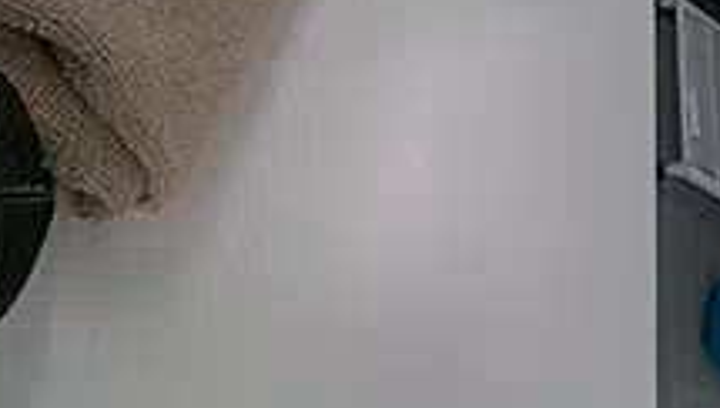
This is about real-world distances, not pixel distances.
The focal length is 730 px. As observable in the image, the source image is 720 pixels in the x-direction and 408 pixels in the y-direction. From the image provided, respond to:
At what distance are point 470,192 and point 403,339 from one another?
0.074 metres

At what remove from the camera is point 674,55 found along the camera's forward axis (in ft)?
6.800

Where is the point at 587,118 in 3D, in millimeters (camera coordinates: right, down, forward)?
(111, -42, 369)

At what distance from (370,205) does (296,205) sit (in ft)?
0.105

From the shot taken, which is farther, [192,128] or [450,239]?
[450,239]

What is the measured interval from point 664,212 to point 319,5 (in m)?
1.761

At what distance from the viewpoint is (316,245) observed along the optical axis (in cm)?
25.5

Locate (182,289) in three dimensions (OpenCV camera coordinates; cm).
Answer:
(-5.5, 2.6, 22.2)

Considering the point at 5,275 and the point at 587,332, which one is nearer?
the point at 5,275

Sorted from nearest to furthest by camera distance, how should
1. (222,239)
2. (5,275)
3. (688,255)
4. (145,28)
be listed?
(5,275)
(145,28)
(222,239)
(688,255)

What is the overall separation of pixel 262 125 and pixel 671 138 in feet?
6.174

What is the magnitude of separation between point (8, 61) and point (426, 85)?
176 mm

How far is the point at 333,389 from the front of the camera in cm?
24.3

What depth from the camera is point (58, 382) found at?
0.634ft

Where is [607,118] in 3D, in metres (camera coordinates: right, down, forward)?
(0.124, -0.043, 0.379)

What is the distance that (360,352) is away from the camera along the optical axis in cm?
25.3

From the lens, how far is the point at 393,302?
0.267m

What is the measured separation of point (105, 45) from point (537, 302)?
8.12 inches

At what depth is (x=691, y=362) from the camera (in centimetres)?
176.6

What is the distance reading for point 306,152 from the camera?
10.38 inches

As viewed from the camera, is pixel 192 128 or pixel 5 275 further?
pixel 192 128

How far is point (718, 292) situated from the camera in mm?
1827

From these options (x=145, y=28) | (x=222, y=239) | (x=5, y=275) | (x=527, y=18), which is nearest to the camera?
(x=5, y=275)
